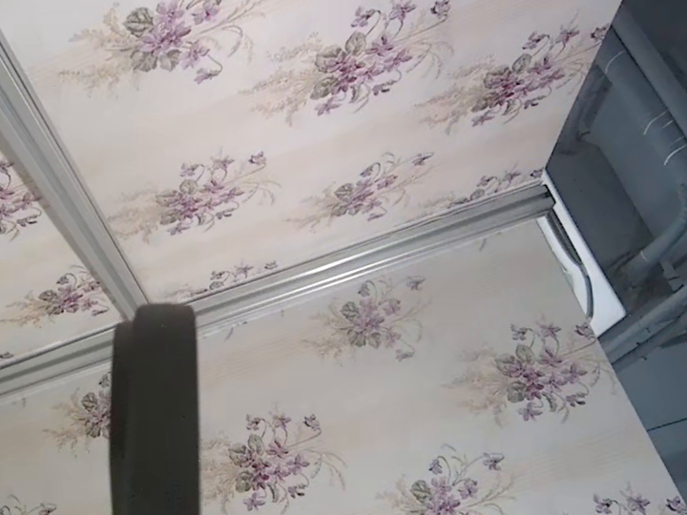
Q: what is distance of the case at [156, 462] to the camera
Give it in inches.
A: 3 inches.
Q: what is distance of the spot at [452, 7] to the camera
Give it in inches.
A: 26 inches.
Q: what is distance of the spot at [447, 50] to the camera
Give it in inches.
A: 27 inches.
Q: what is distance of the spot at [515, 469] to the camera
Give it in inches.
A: 34 inches.
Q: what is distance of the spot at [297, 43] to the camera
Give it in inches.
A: 24 inches.
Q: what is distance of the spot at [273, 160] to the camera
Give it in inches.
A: 28 inches.
